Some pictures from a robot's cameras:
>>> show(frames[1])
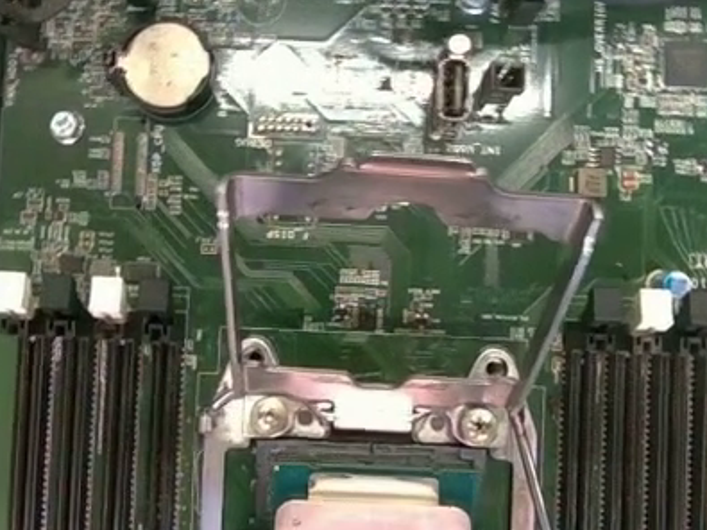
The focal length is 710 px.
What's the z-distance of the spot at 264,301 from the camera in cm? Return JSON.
{"answer_cm": 16.4}
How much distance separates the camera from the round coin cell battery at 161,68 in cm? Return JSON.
{"answer_cm": 16.2}
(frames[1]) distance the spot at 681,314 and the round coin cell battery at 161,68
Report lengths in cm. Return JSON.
{"answer_cm": 12.6}
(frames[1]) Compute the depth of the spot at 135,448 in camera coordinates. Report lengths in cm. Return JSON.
{"answer_cm": 15.8}
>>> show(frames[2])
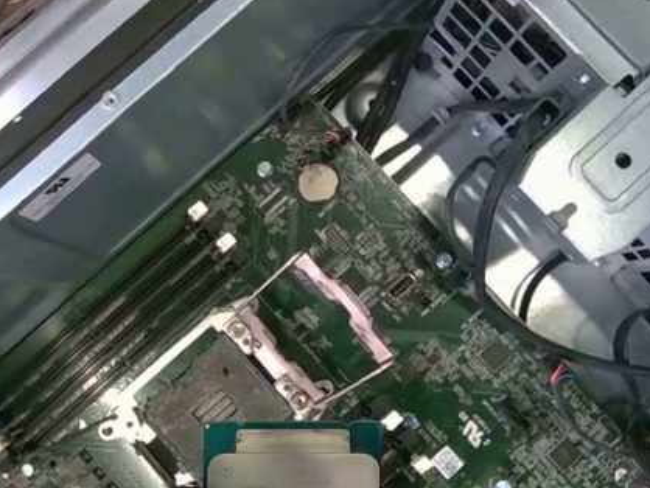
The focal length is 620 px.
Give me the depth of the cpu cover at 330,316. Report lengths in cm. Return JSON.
{"answer_cm": 30.8}
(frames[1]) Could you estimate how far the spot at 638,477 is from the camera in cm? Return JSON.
{"answer_cm": 16.0}
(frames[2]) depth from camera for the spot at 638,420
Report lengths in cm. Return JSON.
{"answer_cm": 31.8}
